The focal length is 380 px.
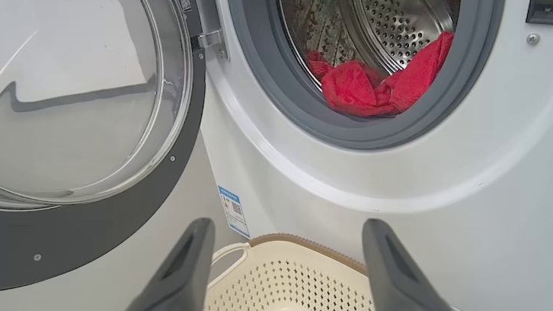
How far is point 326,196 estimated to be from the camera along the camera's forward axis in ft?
1.710

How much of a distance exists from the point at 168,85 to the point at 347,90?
24.6 cm

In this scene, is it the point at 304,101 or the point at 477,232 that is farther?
the point at 304,101

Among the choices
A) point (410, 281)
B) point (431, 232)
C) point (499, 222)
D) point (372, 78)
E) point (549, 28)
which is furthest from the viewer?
point (372, 78)

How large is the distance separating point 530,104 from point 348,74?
0.260 meters

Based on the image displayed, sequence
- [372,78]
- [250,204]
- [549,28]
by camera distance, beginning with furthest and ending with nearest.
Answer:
[250,204], [372,78], [549,28]

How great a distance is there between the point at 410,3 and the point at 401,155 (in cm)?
41.6

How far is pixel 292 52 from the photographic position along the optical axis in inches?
22.99

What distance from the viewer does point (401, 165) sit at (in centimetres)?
43.0

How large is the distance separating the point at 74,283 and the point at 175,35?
0.569 m

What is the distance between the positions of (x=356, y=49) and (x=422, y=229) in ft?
1.602

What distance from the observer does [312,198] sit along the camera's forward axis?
21.35 inches

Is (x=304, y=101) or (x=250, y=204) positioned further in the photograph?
(x=250, y=204)

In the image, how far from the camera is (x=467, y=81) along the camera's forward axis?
0.341 m

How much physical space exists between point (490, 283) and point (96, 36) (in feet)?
1.725

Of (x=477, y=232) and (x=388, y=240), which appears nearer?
(x=388, y=240)

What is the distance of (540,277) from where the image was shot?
0.342 metres

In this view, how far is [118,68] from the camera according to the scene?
1.573ft

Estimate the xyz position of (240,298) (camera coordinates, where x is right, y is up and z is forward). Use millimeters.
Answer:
(-61, -232, 585)

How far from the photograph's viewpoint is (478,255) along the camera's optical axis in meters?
0.381

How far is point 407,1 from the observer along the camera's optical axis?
0.721 meters

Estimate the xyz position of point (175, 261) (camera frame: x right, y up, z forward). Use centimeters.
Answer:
(-2.4, -2.5, 8.6)

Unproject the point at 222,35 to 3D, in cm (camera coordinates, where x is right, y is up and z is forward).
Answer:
(-7.9, 17.0, 55.7)
